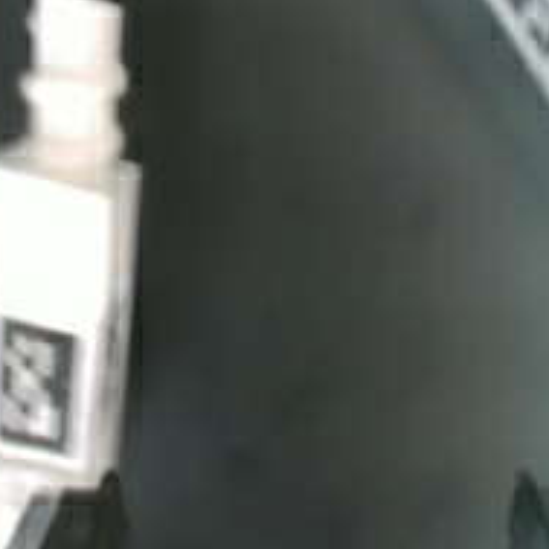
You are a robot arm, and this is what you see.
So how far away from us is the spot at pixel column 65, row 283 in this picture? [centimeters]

I'd say 12.2 cm.

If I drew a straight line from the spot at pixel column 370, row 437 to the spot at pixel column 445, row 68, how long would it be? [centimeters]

Around 7.5 cm, point to point.

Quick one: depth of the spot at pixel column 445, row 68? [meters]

About 0.144 m.

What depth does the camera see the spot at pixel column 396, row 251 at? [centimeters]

15.3 cm.

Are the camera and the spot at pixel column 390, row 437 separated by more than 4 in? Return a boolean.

true

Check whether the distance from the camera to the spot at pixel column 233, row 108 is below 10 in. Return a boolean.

true

